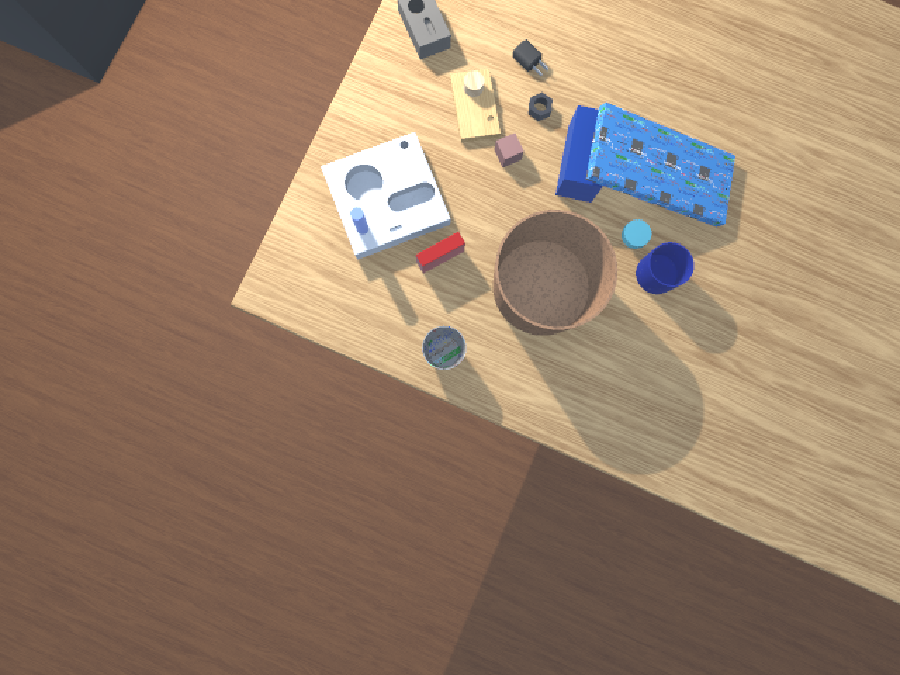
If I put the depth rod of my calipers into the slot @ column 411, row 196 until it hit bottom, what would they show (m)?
0.02 m
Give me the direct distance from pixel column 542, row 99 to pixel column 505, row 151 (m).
0.11 m
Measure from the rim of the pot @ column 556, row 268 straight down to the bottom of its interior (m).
0.11 m
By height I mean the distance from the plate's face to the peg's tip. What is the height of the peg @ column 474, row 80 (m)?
0.02 m
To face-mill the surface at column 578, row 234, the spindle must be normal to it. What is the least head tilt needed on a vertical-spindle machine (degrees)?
86 degrees
